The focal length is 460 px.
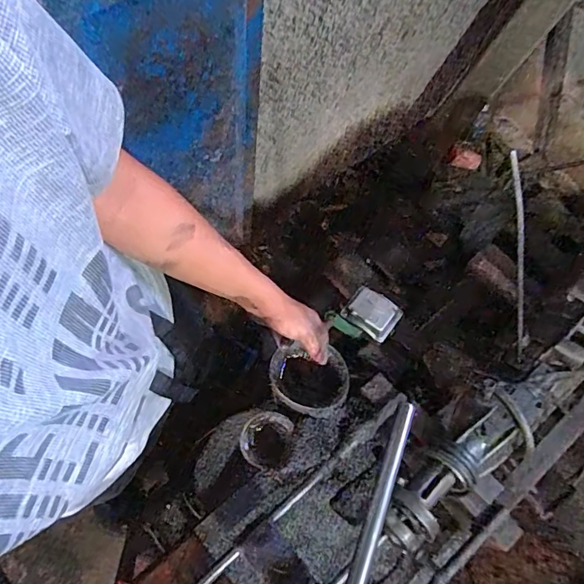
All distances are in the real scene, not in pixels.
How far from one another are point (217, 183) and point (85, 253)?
80.9cm

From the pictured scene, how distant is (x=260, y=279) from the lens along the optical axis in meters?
0.54

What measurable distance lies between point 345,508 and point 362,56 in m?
1.00

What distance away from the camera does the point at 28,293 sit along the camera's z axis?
0.28 meters

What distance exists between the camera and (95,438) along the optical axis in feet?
1.27

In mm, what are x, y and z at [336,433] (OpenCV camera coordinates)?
(62, 207, 662)

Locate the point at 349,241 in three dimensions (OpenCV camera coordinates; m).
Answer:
(0.191, -0.170, 1.609)

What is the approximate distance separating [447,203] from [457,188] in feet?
0.35

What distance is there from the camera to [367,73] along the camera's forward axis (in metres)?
1.24

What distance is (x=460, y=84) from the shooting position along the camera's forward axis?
4.854 feet

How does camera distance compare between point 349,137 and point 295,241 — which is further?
point 295,241

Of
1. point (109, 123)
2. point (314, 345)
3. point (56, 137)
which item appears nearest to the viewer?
point (56, 137)

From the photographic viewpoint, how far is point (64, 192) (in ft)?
0.98

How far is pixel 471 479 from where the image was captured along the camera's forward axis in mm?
602

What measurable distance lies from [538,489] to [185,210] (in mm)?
1145

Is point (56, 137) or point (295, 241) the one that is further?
point (295, 241)

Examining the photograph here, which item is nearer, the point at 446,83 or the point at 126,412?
the point at 126,412

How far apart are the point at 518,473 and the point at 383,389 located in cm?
30.1

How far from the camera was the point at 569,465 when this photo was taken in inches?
52.74

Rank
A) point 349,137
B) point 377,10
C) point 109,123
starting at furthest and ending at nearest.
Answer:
point 349,137, point 377,10, point 109,123

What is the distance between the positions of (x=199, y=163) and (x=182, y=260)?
0.60m

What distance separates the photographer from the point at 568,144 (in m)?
1.61

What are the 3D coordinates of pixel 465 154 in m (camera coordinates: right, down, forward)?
(0.593, -0.472, 1.677)
